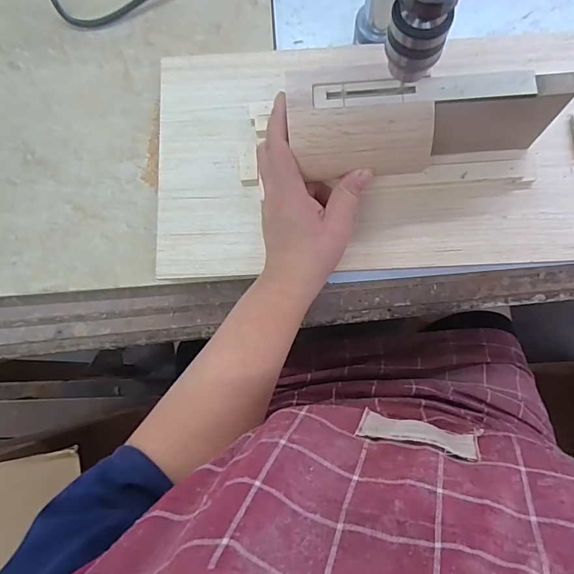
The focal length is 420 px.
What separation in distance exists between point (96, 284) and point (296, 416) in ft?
0.839

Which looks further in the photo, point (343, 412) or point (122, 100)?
point (122, 100)

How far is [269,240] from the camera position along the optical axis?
1.053 feet

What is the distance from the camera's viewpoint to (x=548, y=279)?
0.379m

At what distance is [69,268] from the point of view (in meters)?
0.402

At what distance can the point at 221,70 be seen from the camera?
39.3 centimetres

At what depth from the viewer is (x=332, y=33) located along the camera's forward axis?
16.58 inches

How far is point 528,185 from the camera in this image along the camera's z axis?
34.5 cm

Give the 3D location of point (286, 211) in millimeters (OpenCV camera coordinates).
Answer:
(1, -54, 299)

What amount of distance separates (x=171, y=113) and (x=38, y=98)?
148 mm

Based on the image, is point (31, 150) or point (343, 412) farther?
point (31, 150)

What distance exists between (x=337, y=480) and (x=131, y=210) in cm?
31.4

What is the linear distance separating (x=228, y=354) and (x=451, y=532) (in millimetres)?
176

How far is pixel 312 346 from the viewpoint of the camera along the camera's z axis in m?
0.480

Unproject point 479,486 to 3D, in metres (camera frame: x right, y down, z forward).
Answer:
(0.090, 0.092, 0.189)

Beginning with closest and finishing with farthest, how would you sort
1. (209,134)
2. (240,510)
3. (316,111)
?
(240,510) < (316,111) < (209,134)

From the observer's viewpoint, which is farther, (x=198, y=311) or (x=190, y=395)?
(x=198, y=311)

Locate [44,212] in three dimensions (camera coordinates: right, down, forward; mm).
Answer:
(-226, -70, 407)

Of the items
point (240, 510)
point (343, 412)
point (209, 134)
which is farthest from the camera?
point (209, 134)

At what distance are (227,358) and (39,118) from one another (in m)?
0.321

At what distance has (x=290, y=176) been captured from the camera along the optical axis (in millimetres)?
293

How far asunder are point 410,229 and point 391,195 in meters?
0.033

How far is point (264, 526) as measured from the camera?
0.541ft
